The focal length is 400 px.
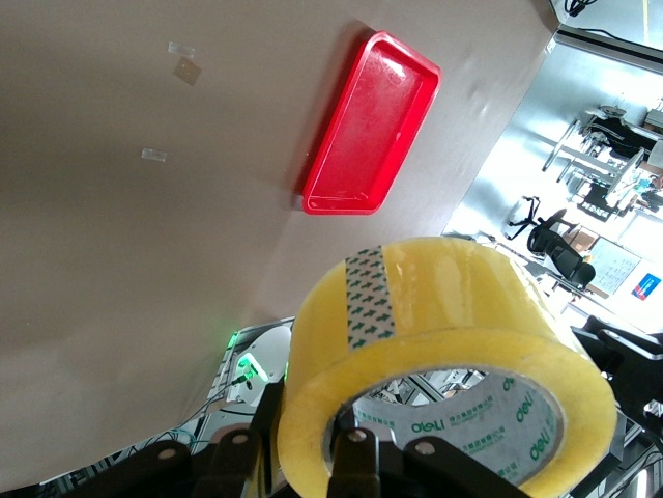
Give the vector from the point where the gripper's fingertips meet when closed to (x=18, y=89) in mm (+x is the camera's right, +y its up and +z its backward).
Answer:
(-296, 220, -221)

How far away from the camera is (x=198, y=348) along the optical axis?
0.821 meters

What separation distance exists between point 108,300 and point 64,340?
8.1 centimetres

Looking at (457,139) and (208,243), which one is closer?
(208,243)

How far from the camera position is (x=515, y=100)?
1274 millimetres

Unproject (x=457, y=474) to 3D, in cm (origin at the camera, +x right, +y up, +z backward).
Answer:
(3.0, -5.4, -9.8)

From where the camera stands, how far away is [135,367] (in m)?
0.721

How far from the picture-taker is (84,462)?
2.515 ft

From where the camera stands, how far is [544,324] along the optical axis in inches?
4.47

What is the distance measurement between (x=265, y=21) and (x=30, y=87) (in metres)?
0.286

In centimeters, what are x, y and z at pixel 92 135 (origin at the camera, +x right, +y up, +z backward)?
(-27.7, 13.5, -45.5)

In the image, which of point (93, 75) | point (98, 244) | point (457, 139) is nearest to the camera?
point (93, 75)

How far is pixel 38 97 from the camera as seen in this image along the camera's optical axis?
0.400 meters

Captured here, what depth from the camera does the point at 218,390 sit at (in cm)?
95.9

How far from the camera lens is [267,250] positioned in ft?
2.636

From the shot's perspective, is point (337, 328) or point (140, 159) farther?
point (140, 159)

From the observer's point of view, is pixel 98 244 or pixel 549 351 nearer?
pixel 549 351

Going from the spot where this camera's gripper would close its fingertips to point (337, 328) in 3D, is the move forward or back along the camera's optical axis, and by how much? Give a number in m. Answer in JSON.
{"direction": "back", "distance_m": 0.040}

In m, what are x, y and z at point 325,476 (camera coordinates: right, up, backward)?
(-0.003, -0.078, -0.139)

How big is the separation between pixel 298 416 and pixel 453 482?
0.049 metres

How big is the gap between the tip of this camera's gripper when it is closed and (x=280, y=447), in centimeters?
3.4

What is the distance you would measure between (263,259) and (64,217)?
1.253ft

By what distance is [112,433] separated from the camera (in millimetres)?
777

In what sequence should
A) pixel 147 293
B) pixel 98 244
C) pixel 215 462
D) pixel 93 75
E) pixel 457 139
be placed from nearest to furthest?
pixel 215 462, pixel 93 75, pixel 98 244, pixel 147 293, pixel 457 139

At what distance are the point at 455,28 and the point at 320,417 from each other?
0.912 meters

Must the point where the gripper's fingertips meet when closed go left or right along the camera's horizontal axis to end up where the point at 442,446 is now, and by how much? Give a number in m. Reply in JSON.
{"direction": "right", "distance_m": 0.040}

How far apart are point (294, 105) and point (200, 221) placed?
0.784 feet
